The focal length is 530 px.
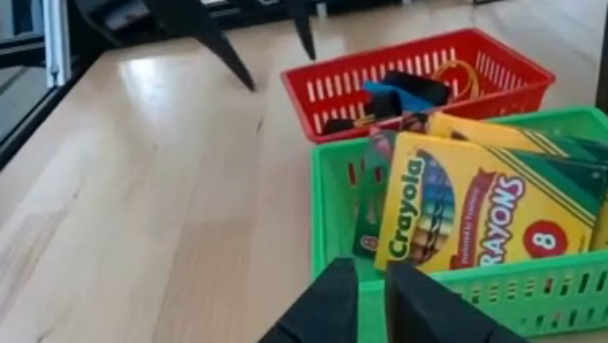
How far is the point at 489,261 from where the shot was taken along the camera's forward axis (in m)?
0.237

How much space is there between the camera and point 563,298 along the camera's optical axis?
0.205 metres

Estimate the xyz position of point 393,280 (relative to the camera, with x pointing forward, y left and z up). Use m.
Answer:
(0.096, -0.017, -0.020)

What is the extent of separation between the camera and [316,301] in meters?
0.082

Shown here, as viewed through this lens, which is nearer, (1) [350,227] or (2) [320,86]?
(1) [350,227]

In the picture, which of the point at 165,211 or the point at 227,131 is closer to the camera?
the point at 165,211

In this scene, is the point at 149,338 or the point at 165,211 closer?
the point at 149,338

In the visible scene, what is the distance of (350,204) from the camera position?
0.294m

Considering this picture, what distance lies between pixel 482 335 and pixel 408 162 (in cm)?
19.3

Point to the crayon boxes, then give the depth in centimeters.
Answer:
[490, 204], 23.7 centimeters

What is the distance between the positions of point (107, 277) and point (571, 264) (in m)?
0.253

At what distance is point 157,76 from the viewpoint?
59.2 cm

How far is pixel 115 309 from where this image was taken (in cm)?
29.2

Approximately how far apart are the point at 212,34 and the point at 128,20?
0.062 meters

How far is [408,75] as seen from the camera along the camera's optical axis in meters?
0.367

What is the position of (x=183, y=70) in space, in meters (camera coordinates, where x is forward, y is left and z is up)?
(0.597, 0.133, 0.112)

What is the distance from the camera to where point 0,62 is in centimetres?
72.0

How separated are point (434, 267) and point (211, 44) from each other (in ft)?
0.608
